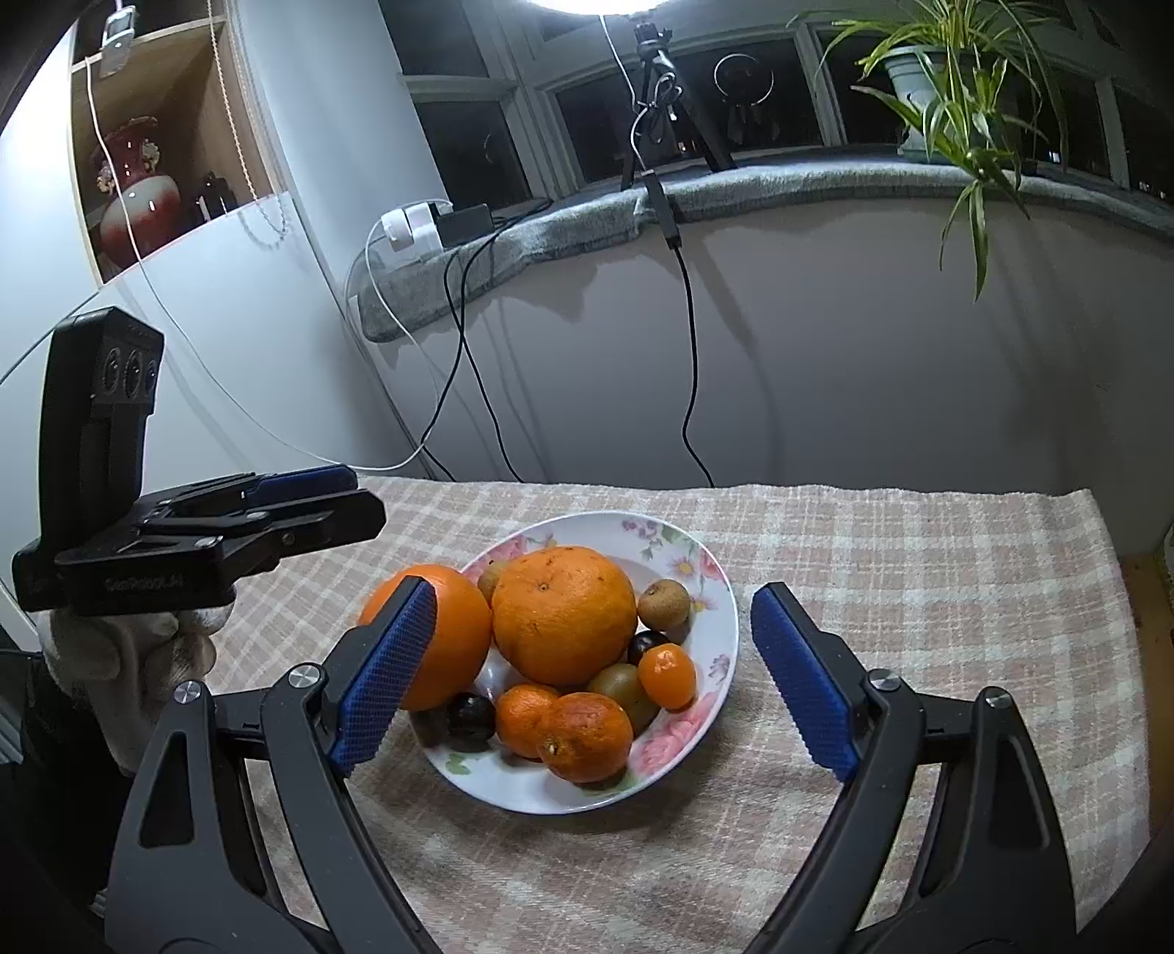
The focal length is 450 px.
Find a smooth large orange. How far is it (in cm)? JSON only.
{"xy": [564, 604], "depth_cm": 19.2}
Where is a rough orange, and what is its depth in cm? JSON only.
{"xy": [585, 730], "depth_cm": 14.5}
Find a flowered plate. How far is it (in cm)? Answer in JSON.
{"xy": [650, 548], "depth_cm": 25.2}
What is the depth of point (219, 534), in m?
0.11
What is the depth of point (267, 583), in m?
0.39
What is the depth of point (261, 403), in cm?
46.6
